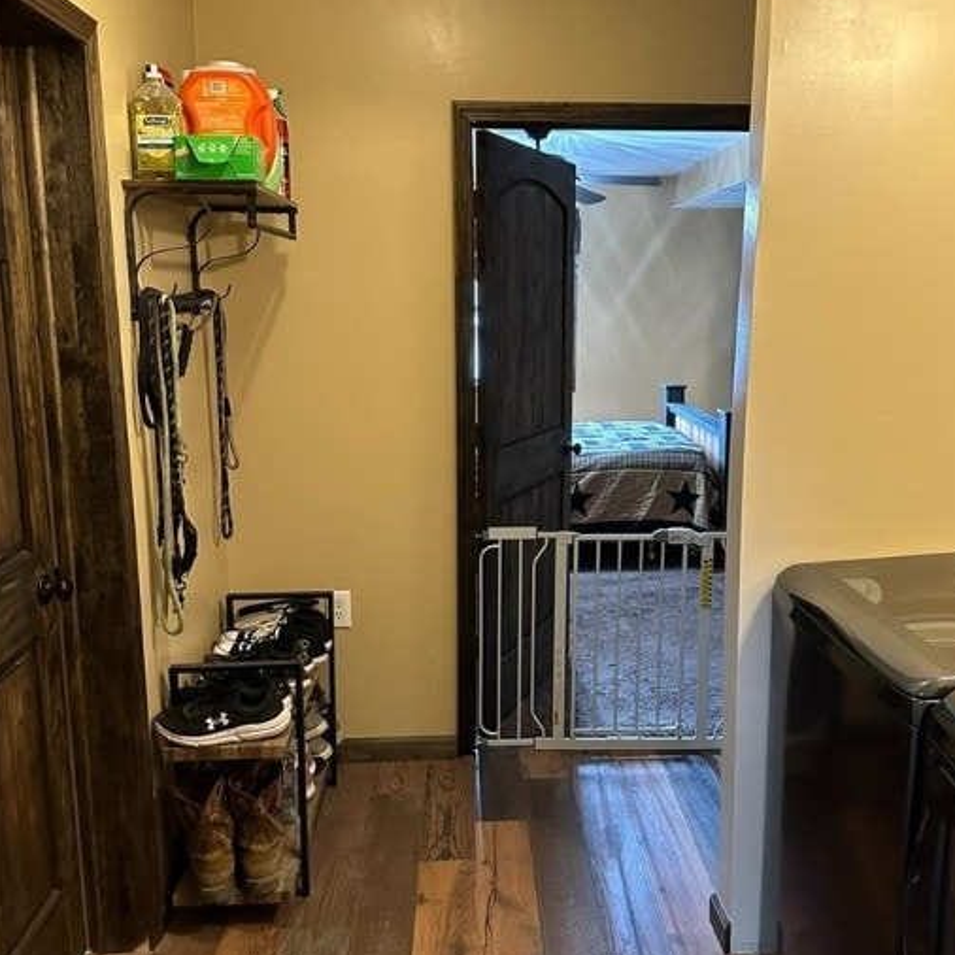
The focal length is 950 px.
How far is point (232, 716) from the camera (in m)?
2.184
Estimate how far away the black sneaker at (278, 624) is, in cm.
273.9
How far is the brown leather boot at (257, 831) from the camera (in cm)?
220.5
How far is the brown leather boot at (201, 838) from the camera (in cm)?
218.2
